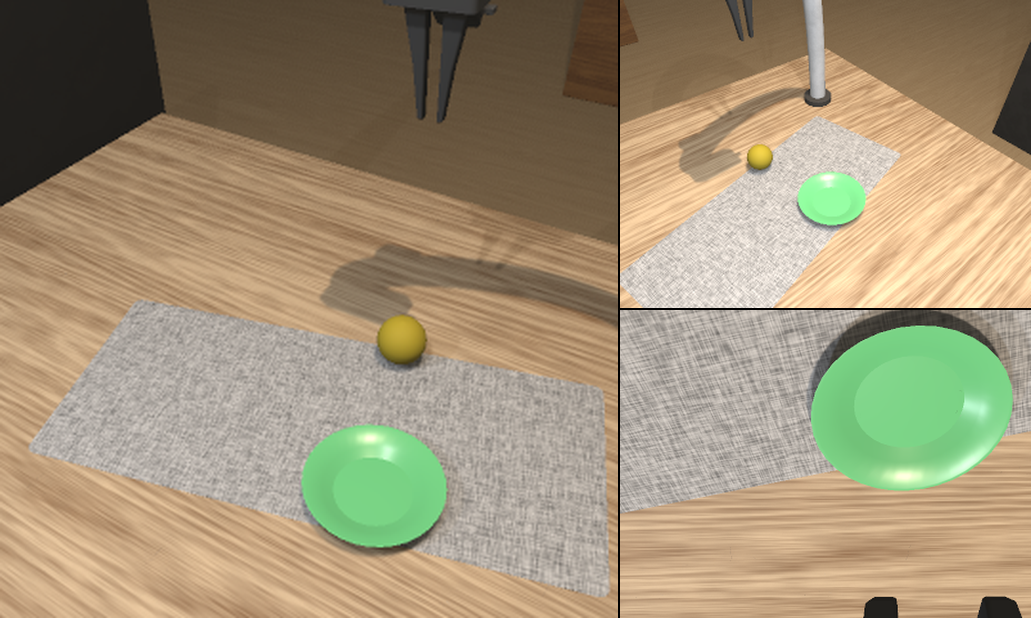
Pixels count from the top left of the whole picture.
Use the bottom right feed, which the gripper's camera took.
Q: quick q: the plate at (911, 408) under 95 cm from the cam? Reply YES or NO.
A: YES
Q: What's the length of the vector from the spot at pixel (801, 392) to the plate at (911, 408)?
A: 9.2 cm
Q: How far off is the spot at pixel (836, 553) from whoever took this picture?
A: 64.4 cm
Q: Which is farther from the spot the photo was taken from, the spot at pixel (1025, 499) or the spot at pixel (801, 392)?
A: the spot at pixel (1025, 499)
Q: how far apart the spot at pixel (640, 586) and the spot at pixel (815, 587)
A: 18.7 cm
Q: Tell me the distance from the viewpoint to the spot at pixel (824, 387).
A: 48.5 cm
Q: What distance separates the spot at pixel (1020, 429) from the spot at pixel (836, 553)?
A: 22.6 cm
Q: camera to the spot at pixel (1020, 429) distance pls
A: 54.1 cm
